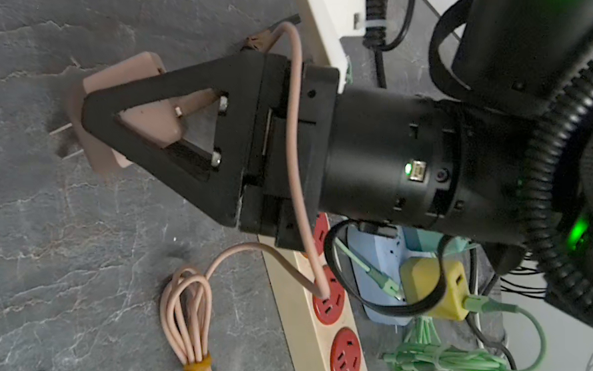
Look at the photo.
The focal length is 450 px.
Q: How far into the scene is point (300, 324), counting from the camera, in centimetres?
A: It's roughly 32.3 cm from the lens.
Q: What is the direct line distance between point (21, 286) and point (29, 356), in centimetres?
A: About 2.9 cm.
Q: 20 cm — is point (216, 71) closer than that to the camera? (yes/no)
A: Yes.
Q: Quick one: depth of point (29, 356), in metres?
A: Around 0.190 m.
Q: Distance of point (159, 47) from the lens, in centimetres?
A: 25.3 cm, roughly.
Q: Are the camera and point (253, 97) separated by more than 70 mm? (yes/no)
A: Yes.
